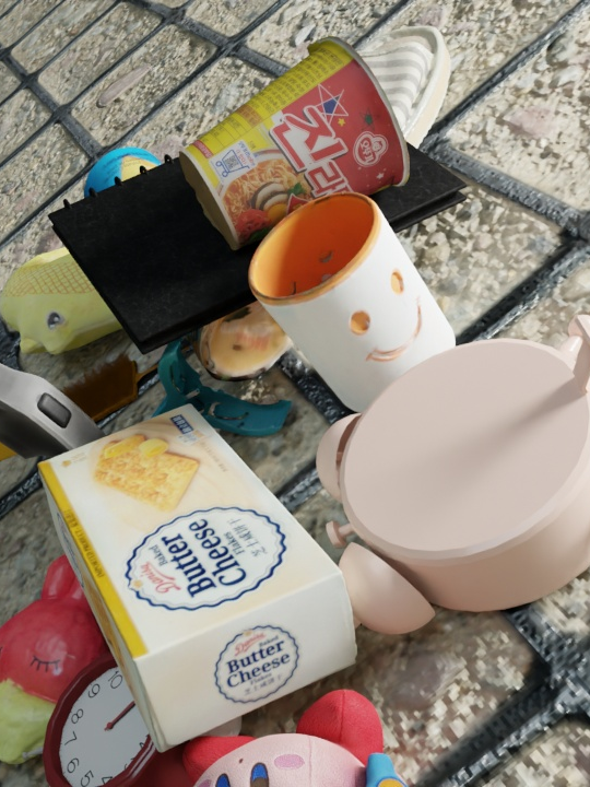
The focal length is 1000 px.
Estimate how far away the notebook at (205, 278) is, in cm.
66.6
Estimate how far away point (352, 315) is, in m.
0.538
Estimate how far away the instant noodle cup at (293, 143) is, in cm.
60.4
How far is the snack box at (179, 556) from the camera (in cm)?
53.2
